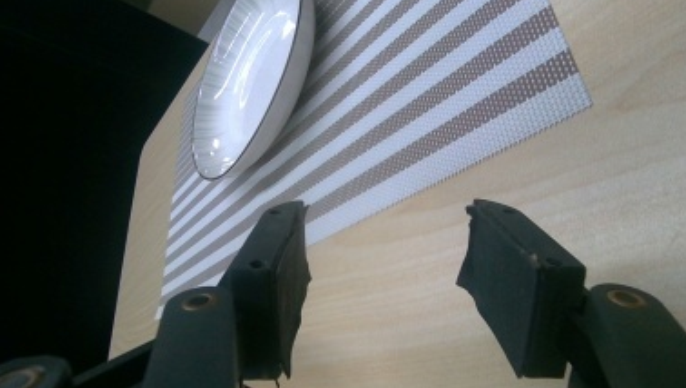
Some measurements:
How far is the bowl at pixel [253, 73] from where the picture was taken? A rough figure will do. 35 cm
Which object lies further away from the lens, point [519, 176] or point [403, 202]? Point [403, 202]
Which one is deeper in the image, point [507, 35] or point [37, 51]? Point [37, 51]
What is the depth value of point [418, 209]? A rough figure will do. 18 cm
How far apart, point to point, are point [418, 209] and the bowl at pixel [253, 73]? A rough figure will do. 24 cm
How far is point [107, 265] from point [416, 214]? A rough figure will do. 132 cm
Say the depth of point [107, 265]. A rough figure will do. 124 cm
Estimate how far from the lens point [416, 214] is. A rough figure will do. 18 cm
